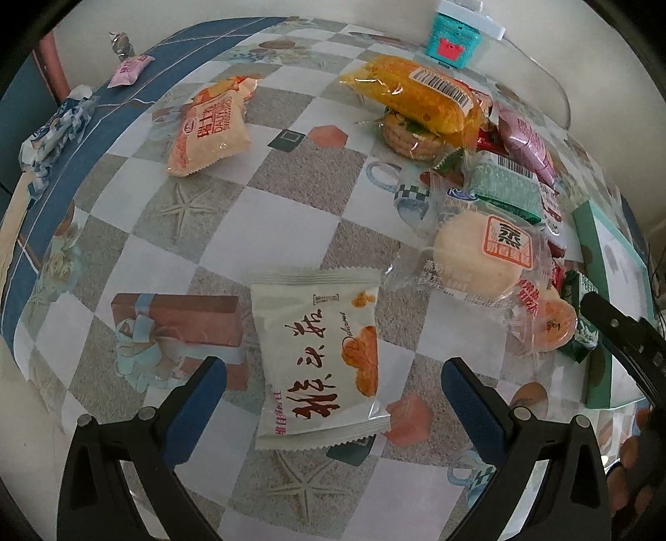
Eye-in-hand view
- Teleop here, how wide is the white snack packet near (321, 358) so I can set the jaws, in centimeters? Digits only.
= 5.1
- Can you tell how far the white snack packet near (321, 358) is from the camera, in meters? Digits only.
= 0.107
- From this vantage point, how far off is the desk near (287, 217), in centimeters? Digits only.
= 14.6
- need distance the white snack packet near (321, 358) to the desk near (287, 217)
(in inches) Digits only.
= 3.3
